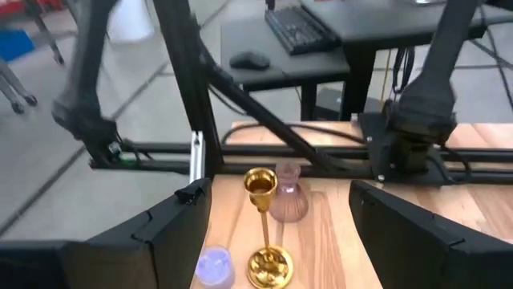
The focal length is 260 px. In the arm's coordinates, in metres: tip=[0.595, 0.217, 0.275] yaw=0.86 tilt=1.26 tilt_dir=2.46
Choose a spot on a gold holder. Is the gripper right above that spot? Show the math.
Gold holder: pixel (269, 263)
Where the gripper would land: below the image
Offset right in the image ~ -0.018 m
Offset up in the image ~ 0.113 m
Image right, in the arm's axes = (cos(yaw), sin(yaw)) = (cos(0.86), sin(0.86)) = (0.652, 0.758)
Image up, in the arm's axes = (-sin(yaw), cos(yaw)) = (-0.758, 0.652)
Move = offset right * image right + offset up * image up = -0.018 * (0.652, 0.758) + 0.113 * (-0.758, 0.652) = (-0.097, 0.060) m
Goal = tip + move = (0.595, 0.217) + (-0.097, 0.060) = (0.498, 0.277) m
Length of the move = sqrt((-0.097)**2 + 0.060**2) = 0.114 m
Lined up (within 0.02 m)? 0.114 >= 0.02, so no
